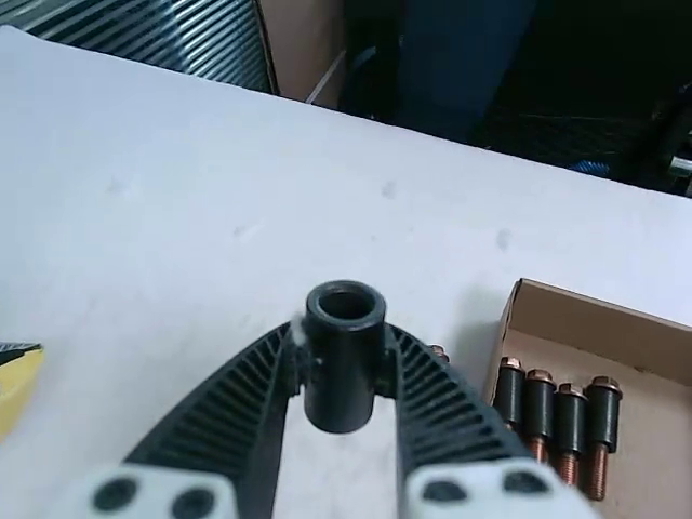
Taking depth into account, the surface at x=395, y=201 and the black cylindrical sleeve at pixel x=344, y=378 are 13.4 in apart.
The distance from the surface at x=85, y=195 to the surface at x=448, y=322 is 13.7 in.
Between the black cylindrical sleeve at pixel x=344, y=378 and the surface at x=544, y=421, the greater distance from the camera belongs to the surface at x=544, y=421.
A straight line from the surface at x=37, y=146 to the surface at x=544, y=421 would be 21.1 in long.
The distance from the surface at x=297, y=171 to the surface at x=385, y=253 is 5.4 in.
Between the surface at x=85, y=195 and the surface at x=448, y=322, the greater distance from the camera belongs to the surface at x=85, y=195.
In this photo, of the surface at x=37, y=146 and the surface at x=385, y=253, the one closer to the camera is the surface at x=385, y=253.
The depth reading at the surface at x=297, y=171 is 18.8 in.
